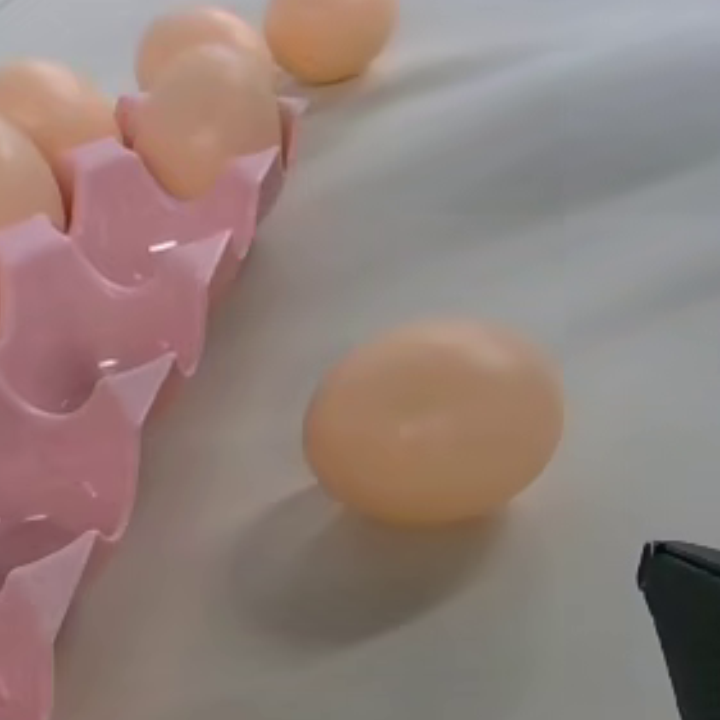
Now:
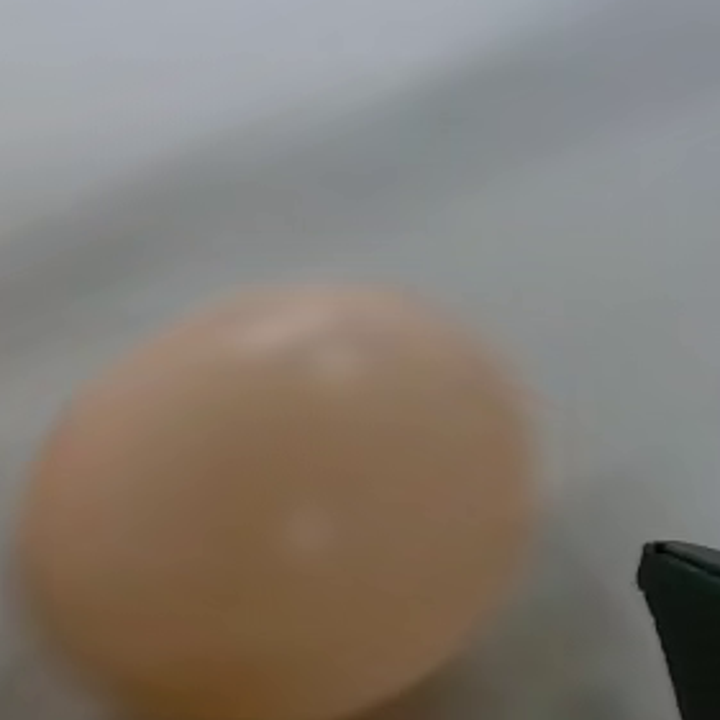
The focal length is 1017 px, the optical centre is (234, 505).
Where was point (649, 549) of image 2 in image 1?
on the gripper
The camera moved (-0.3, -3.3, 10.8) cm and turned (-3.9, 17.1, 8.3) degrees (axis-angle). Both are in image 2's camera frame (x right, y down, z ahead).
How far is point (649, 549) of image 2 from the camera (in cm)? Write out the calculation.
Match in image 1: it moves with the camera, so can't triangulate
Depth by eye ≈ 9.3 cm
